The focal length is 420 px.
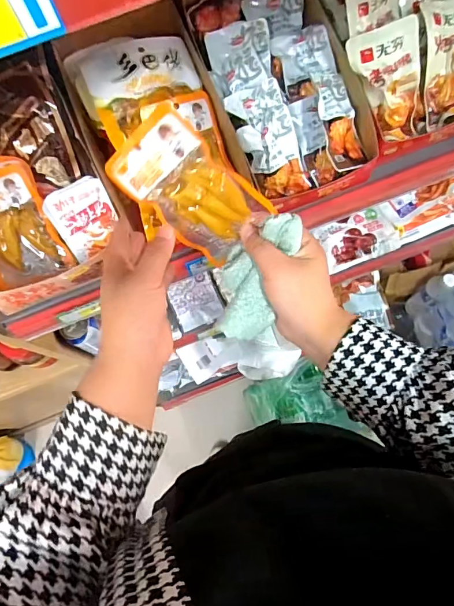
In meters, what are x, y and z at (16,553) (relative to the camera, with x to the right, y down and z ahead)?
(-0.141, 0.168, 0.282)

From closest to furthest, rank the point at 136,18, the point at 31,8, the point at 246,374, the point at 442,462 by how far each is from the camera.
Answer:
1. the point at 31,8
2. the point at 442,462
3. the point at 136,18
4. the point at 246,374

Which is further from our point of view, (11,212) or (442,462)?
(11,212)

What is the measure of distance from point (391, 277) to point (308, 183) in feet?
2.061

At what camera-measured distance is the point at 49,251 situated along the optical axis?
0.517 metres

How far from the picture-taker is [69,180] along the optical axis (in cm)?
50.5

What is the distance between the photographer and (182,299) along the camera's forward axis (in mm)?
871

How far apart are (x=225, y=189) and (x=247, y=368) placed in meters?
0.848

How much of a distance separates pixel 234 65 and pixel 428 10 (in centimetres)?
22.9

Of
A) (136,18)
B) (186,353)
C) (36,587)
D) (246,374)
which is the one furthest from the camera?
(246,374)

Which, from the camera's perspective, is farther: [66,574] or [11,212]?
[11,212]

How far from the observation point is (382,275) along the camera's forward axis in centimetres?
106.7

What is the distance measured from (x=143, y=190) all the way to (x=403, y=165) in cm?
36.1

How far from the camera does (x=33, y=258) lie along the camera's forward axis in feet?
1.723

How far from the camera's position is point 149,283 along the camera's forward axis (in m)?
0.340

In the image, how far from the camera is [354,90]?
19.54 inches

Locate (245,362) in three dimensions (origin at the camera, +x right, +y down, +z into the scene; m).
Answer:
(0.050, 0.163, 1.160)

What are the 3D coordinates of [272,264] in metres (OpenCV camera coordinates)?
(0.042, -0.035, 0.382)

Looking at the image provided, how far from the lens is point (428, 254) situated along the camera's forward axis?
104.9 centimetres

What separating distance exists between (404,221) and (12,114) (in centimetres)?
75.0

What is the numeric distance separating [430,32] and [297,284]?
350 millimetres

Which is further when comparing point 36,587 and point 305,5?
point 305,5

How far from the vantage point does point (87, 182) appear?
19.01 inches
